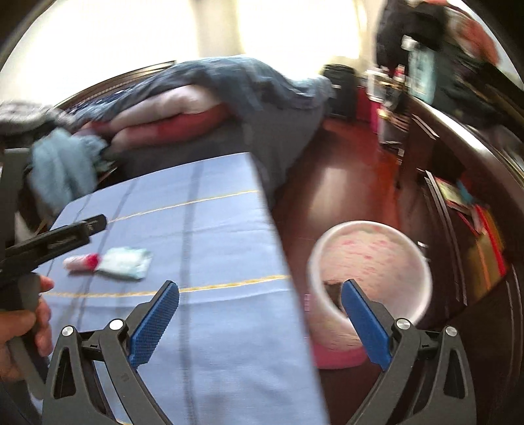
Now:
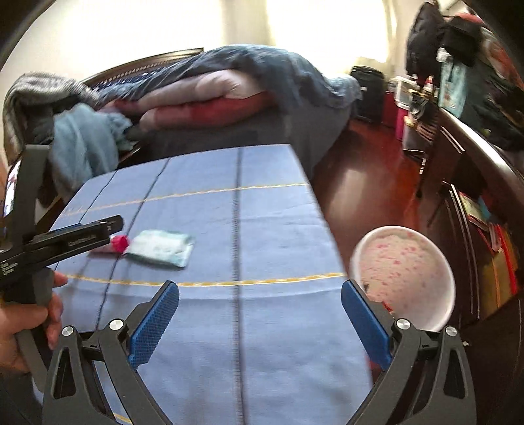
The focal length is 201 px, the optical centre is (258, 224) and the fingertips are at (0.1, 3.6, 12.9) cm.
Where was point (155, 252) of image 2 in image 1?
[119, 267]
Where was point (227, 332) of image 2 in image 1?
[175, 334]
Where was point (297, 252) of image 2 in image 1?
[240, 257]
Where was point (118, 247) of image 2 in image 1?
[90, 265]
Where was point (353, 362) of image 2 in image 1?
[294, 362]
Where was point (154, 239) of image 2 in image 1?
[118, 256]
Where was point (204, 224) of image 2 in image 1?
[161, 238]
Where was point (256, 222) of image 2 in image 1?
[204, 233]
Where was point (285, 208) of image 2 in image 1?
[232, 216]
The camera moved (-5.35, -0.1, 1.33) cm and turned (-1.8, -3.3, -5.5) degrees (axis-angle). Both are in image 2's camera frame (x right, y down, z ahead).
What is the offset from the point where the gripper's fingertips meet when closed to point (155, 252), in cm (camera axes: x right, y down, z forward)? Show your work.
Same point in image 1: (119, 267)
Lens distortion: too large to triangulate
Depth by eye ≈ 20.9 cm
Right of the camera ≈ -12.0 cm
Down from the camera ≈ 3.2 cm
From the fingertips = (right, down, depth) - fingertips = (-12.0, 3.2, 20.9) - (0.1, 3.6, 12.9) = (-12.1, -0.4, 8.0) cm
Between the fingers? no
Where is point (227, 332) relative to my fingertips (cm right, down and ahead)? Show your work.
Same point in image 1: (175, 334)
Lens distortion: too large to triangulate
Depth by eye ≈ 15.6 cm
Right of the camera ≈ -2.7 cm
Down from the camera ≈ 9.5 cm
From the fingertips = (right, down, depth) - fingertips = (-2.7, 9.5, 15.6) - (0.1, 3.6, 12.9) = (-2.8, 5.9, 2.7) cm
Between the fingers? no
